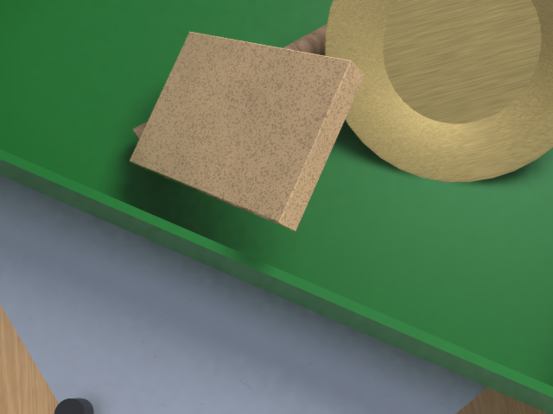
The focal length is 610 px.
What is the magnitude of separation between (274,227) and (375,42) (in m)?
0.175

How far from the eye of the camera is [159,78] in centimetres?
54.4

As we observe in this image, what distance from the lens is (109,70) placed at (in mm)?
547

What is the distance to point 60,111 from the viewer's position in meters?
0.535

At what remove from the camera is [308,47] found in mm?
524

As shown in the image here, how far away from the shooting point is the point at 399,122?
0.515 meters

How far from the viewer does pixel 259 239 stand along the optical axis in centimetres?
50.0

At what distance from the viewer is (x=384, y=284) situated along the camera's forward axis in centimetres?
48.9

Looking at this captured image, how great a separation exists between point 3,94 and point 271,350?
0.322 m

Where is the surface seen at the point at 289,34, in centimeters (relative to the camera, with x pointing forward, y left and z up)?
(55.7, -1.1, 15.8)

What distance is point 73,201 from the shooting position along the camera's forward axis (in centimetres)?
48.4

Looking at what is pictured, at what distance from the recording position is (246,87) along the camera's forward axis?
44.7cm

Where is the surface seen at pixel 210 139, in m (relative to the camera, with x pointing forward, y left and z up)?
(0.451, 0.049, 0.050)

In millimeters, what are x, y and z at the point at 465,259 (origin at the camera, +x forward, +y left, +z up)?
(494, -154, -43)

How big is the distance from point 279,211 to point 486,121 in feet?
0.732

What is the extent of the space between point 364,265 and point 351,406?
110mm
